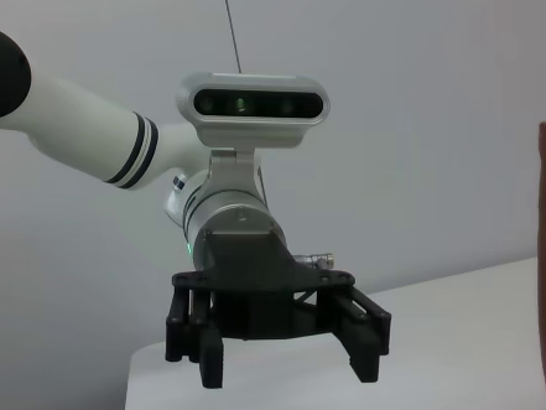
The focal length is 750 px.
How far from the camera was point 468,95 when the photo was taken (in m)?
0.911

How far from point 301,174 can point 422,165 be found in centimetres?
14.9

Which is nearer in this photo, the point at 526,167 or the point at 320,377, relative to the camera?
the point at 320,377

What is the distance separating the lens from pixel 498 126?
0.922 meters

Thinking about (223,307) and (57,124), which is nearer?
(223,307)

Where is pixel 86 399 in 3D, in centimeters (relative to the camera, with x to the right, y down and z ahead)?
(-22.0, 22.8, 89.0)

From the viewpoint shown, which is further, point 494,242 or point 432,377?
point 494,242

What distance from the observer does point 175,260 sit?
0.884 m

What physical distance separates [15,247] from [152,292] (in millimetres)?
166

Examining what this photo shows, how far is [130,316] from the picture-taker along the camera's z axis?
0.884 meters

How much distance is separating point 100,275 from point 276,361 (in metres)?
0.250

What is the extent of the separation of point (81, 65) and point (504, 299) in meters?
0.529

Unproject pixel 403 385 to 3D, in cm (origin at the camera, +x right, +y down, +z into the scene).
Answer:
(10.8, 15.0, 63.8)

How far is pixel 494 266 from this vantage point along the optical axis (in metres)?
0.939

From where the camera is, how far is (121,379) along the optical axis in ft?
2.929

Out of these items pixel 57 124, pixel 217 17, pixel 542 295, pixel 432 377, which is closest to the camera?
pixel 542 295

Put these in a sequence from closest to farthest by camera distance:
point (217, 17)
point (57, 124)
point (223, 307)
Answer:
1. point (223, 307)
2. point (57, 124)
3. point (217, 17)

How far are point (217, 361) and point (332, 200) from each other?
21.01 inches

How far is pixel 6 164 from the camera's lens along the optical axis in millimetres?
841

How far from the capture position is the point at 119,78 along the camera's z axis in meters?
0.848

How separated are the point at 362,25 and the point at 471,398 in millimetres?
460

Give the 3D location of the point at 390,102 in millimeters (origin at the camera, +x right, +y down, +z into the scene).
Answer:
(141, -123, 898)

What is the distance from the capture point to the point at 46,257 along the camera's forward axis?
861mm
